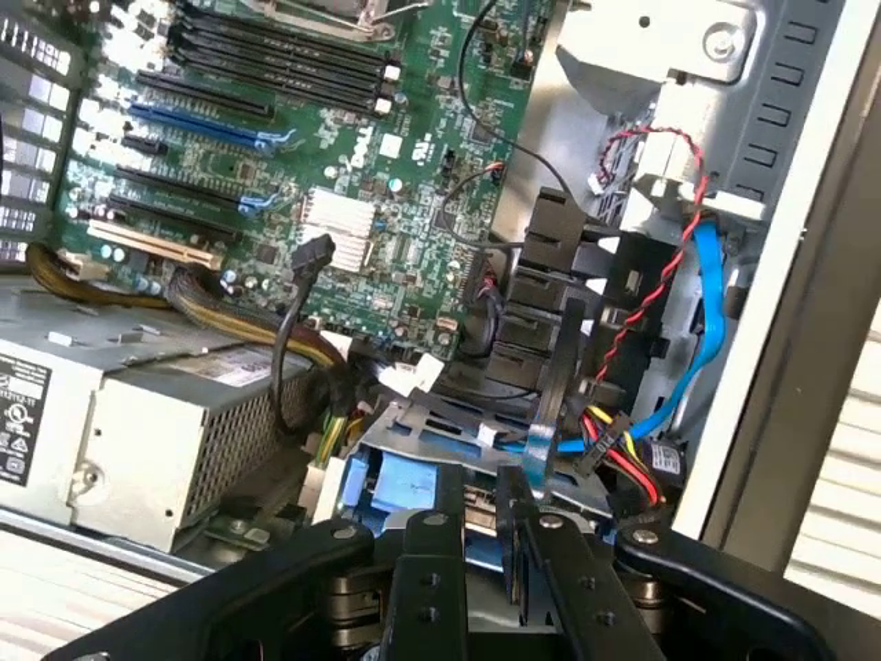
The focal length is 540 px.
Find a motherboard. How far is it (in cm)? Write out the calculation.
Position in the image: (245, 130)
Edge pixels: (81, 102), (499, 188)
Span in pixels = sqrt((499 - 81)^2 + (188 - 102)^2) = 427 px
Real span ≈ 28.6 cm
Distance = focal length * real span / span in pixels = 540 * 28.6 / 427 = 36.2 cm
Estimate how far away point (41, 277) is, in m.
0.295
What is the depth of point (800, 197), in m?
0.187
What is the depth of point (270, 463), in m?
0.305
